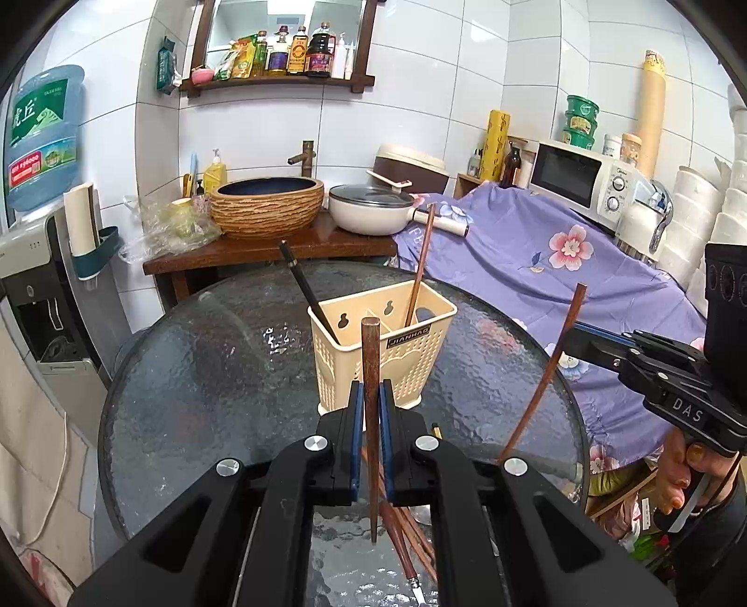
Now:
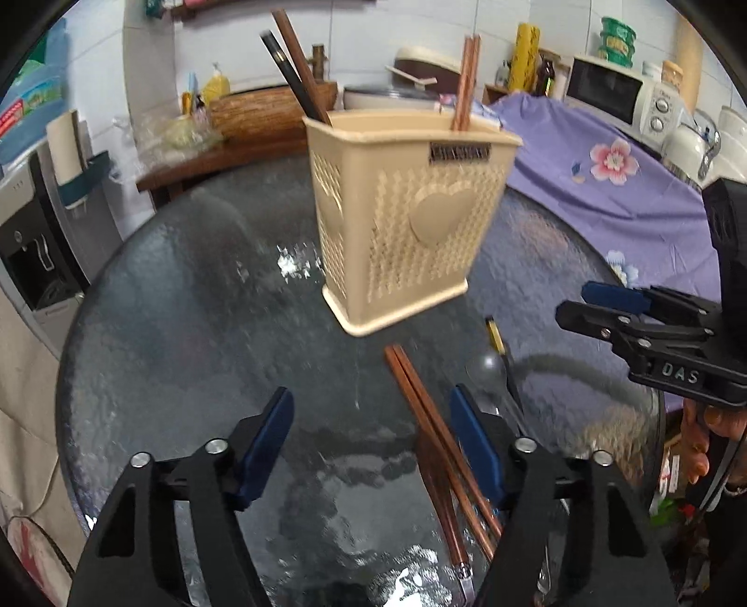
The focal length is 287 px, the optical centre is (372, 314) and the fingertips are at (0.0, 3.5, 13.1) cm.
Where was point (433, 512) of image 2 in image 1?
[392, 549]
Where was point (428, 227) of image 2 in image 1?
[388, 376]
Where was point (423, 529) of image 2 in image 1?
[385, 569]
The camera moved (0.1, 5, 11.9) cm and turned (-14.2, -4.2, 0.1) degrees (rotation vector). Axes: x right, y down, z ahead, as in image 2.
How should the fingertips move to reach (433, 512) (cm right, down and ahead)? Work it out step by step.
Match in image 1: (392, 549)
Lens distortion: too large to triangulate
Estimated depth ≈ 14.7 cm
Right of the camera ≈ 3.9 cm
Down from the camera ≈ 12.5 cm
Offset = (right, down, depth) − fingertips = (3.9, 12.5, 14.7) − (0.0, 3.5, 13.1) = (3.9, 9.0, 1.6) cm
Between the fingers? no
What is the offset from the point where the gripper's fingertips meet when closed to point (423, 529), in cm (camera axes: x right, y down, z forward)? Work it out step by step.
Match in image 1: (385, 569)
Lens distortion: too large to triangulate
Estimated depth ≈ 13.9 cm
Right of the camera ≈ 3.1 cm
Down from the camera ≈ 13.4 cm
Offset = (right, down, depth) − fingertips = (3.1, 13.4, 13.9) − (0.0, 3.5, 13.1) = (3.1, 9.9, 0.8) cm
Between the fingers? no
